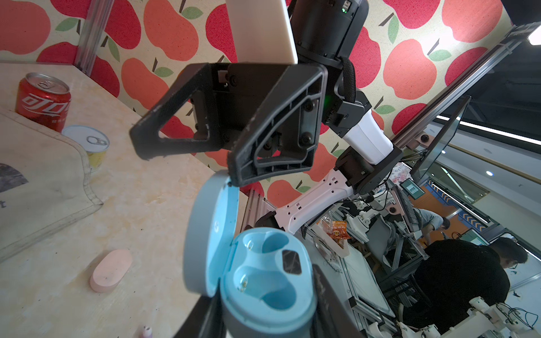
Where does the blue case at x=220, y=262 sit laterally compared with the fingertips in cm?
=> left 1.9 cm
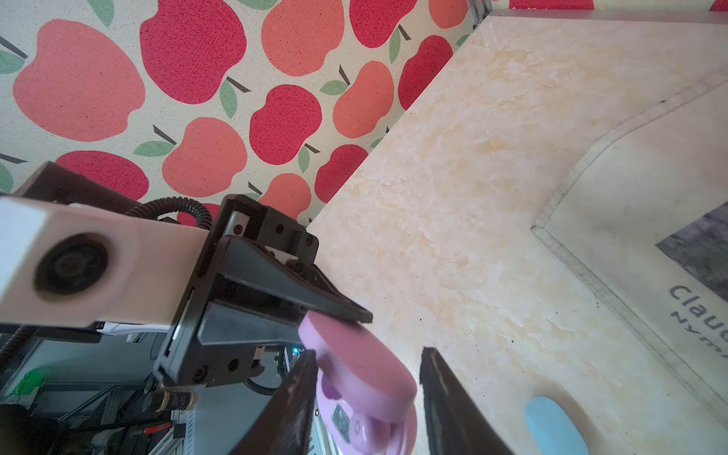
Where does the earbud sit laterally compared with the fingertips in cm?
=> right 0.1 cm
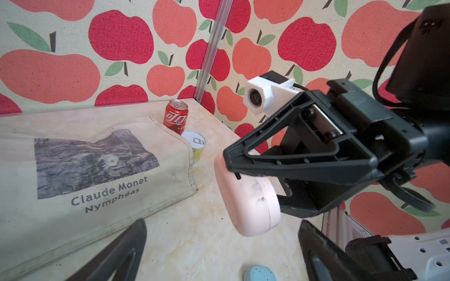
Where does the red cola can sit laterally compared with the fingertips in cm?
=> left 13.0 cm
